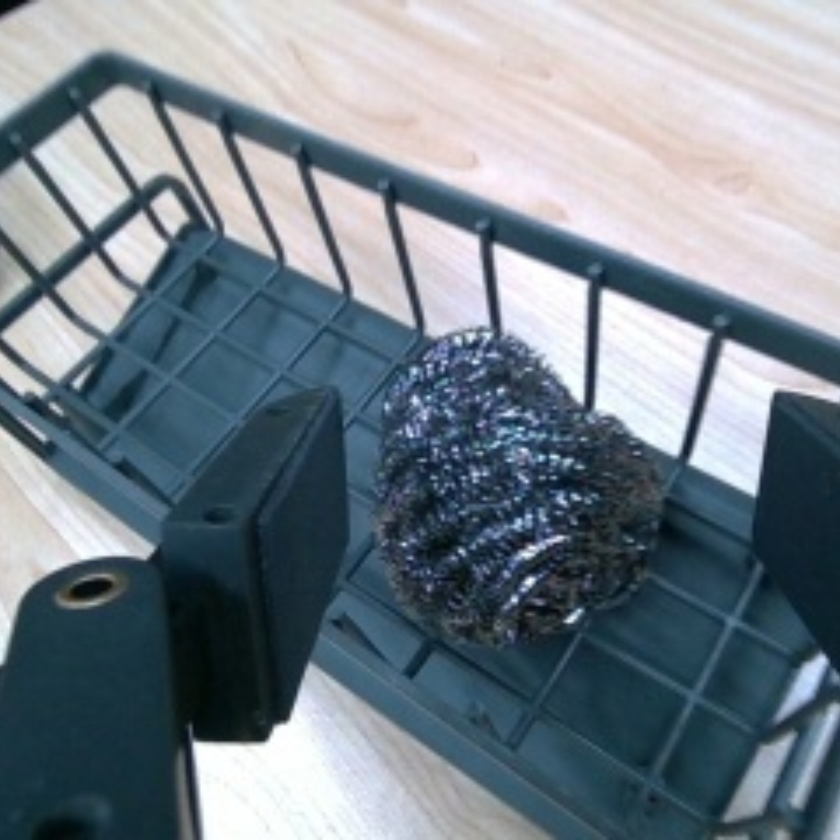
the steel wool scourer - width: 2.4 inches
